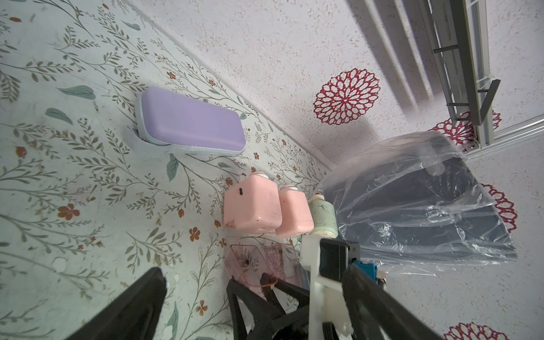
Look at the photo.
[INFO] required gripper move to reach the purple case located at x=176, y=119: Left by 10.4 centimeters; up by 3.0 centimeters; forward by 17.9 centimeters
